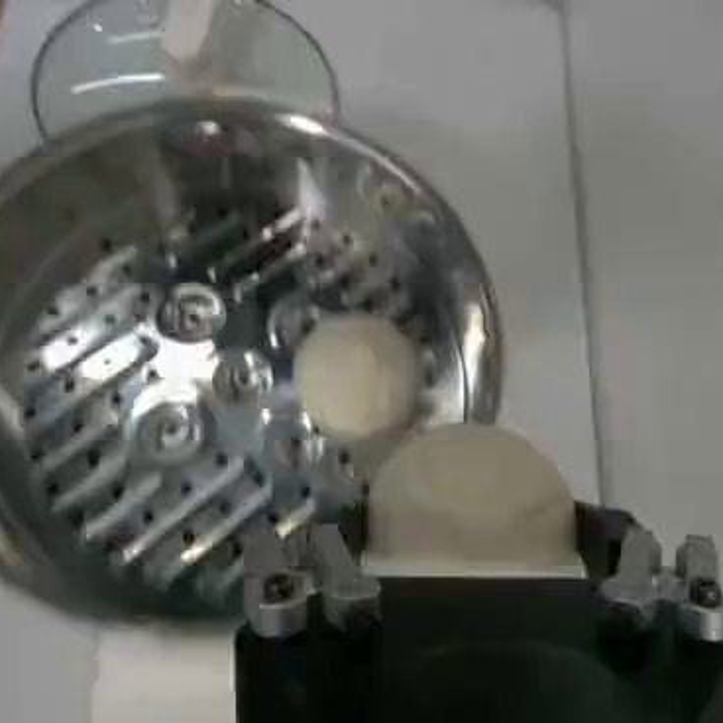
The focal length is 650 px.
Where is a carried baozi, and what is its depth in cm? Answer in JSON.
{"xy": [468, 496], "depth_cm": 19.5}
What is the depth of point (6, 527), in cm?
32.1
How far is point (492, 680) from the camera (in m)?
0.113
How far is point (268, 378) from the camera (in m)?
0.406
